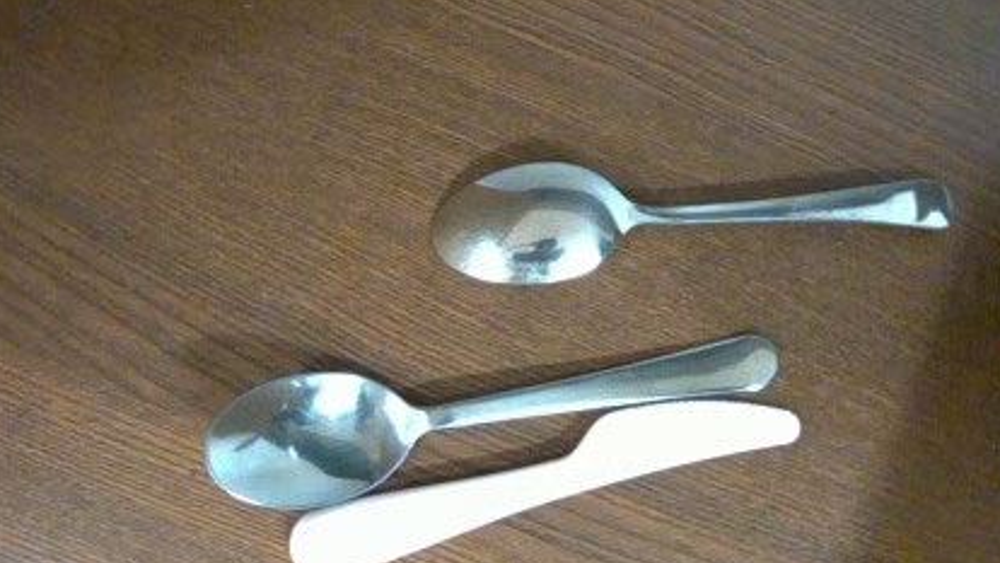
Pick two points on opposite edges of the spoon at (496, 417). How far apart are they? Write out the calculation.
Actual span ~ 18.6 cm
Edge pixels: (205, 454), (764, 384)
Apparent span = sqrt((764 - 205)**2 + (454 - 384)**2) = 563 px
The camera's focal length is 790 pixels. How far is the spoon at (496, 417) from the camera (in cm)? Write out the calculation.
Distance = focal length * actual span / apparent span = 790 * 18.6 / 563 = 26.1 cm
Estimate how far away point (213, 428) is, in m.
0.232
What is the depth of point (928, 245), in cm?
28.8
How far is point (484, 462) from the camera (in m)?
0.263
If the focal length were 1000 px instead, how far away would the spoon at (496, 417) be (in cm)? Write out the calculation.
Distance = focal length * actual span / apparent span = 1000 * 18.6 / 563 = 33.0 cm
